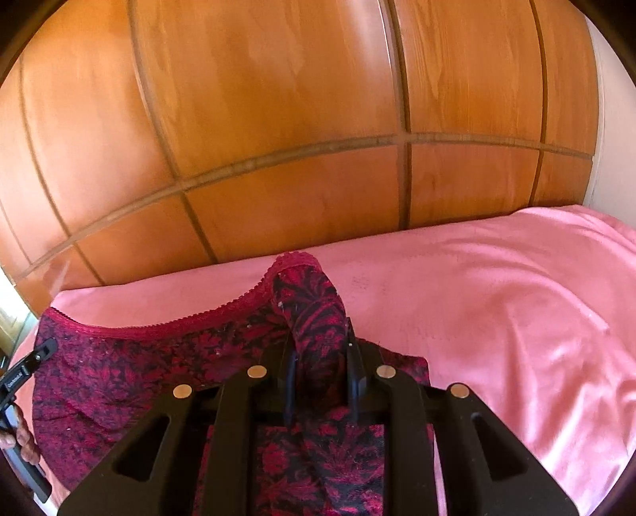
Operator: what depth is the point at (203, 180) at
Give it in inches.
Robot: 13.9 in
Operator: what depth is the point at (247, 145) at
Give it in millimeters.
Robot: 329 mm
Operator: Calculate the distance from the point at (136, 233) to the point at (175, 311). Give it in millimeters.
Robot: 202 mm
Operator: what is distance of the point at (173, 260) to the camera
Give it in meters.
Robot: 0.444 m
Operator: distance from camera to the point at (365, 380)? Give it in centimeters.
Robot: 7.2 cm
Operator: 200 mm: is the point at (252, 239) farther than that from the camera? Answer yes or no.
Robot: Yes
